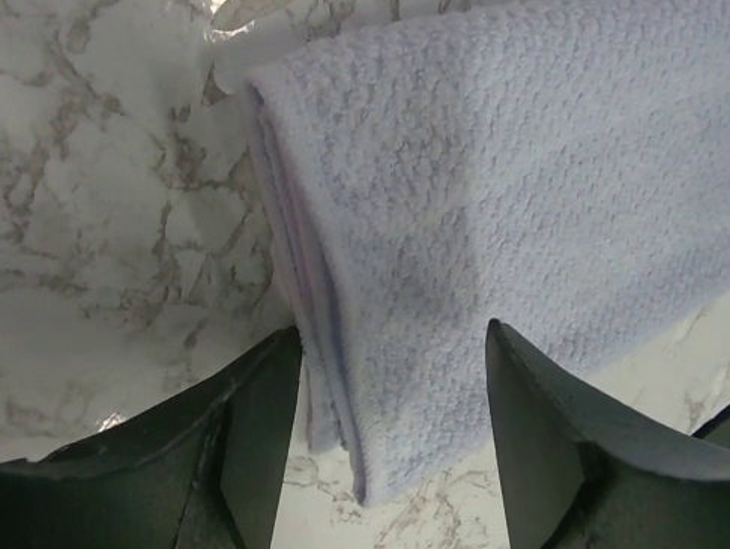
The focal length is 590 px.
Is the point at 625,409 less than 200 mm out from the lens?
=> Yes.
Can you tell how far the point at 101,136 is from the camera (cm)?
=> 10.9
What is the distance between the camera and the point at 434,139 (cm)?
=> 12.3
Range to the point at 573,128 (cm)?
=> 14.3
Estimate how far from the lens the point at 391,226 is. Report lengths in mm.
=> 128
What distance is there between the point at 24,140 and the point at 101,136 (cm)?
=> 1.2
